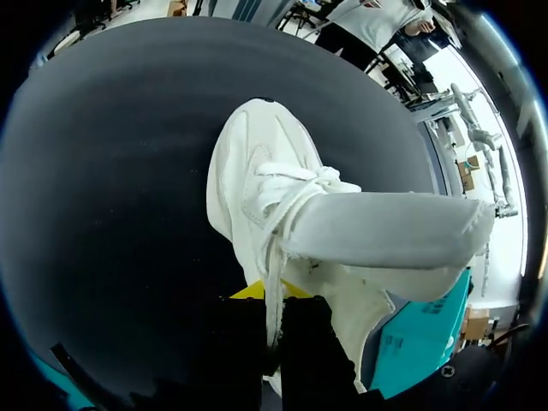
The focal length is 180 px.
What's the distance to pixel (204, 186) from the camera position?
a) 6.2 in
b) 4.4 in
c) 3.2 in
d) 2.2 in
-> a
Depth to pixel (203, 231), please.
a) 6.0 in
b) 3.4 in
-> a
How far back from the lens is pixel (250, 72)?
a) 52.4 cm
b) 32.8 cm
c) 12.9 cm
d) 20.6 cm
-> d
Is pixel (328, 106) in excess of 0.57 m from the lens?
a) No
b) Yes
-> a
